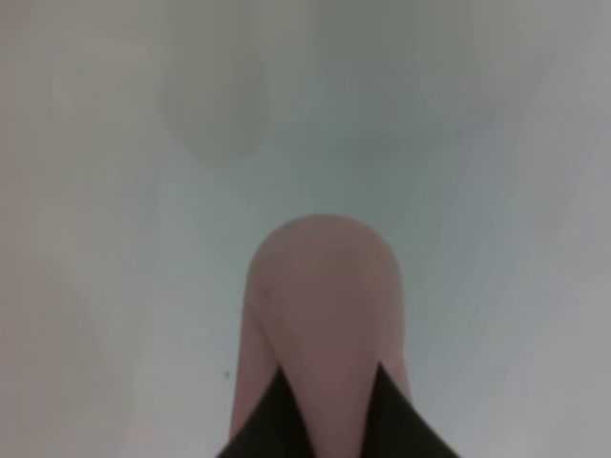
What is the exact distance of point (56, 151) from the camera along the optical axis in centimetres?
28.0

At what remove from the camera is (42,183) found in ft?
0.92

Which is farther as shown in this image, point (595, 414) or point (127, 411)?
point (595, 414)

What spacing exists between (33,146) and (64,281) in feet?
0.22

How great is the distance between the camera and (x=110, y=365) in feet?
0.96

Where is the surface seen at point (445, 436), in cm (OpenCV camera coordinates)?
(7.0, 10.5, 29.9)

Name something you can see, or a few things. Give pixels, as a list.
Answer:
- peach (324, 316)

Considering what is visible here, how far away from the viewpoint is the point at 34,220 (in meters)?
0.28

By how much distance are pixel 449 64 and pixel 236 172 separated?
4.48 inches

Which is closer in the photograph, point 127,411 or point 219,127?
point 127,411

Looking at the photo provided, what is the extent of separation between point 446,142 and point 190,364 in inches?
6.59

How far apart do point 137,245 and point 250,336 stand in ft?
0.23

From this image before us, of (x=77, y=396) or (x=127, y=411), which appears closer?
(x=127, y=411)

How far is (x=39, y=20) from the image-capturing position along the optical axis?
10.71 inches

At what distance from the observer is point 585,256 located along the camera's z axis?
29.0 cm

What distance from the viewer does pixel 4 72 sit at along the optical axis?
275 mm

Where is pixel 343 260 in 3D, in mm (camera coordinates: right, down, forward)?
(18, 15, 286)

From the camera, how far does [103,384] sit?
0.961 ft
